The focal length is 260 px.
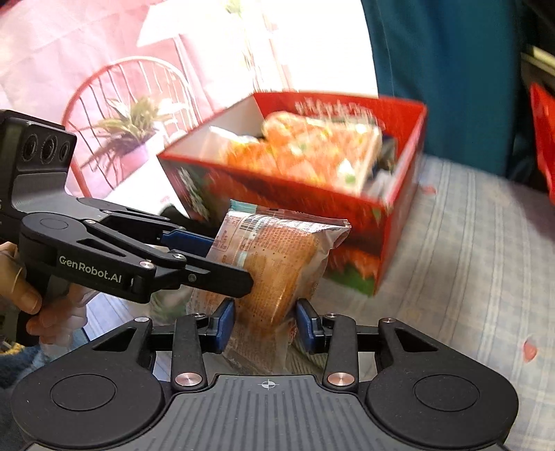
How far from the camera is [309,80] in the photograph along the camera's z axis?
995mm

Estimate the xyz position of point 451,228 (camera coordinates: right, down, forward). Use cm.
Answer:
(24.7, -1.8, 28.2)

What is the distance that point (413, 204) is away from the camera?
326 millimetres

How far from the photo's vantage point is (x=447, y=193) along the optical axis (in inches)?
12.80

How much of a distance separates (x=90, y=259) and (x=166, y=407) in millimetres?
82

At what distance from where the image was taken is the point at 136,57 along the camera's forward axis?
48.6 centimetres

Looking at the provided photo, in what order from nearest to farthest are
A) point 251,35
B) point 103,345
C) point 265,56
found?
1. point 103,345
2. point 251,35
3. point 265,56

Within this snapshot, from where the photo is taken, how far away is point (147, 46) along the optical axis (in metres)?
0.491

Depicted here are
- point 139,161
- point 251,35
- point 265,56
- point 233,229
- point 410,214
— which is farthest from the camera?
point 265,56

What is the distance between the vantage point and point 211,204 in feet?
1.053

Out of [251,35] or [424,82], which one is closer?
[424,82]

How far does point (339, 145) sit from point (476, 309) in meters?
0.242

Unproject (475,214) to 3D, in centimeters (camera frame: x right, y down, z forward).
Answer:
(30.3, -4.1, 28.5)

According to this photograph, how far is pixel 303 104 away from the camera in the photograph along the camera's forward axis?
1.249 ft

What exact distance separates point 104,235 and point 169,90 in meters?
0.676

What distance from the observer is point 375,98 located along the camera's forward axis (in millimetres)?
294

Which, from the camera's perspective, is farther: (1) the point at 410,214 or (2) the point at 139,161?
(2) the point at 139,161

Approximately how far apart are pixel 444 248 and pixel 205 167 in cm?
30.1

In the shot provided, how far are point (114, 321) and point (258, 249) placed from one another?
0.940ft

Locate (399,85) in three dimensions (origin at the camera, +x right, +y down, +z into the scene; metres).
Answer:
(0.244, -0.288, 0.363)

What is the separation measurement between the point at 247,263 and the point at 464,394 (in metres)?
0.130

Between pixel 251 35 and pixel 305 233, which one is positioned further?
pixel 251 35

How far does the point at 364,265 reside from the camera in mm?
223
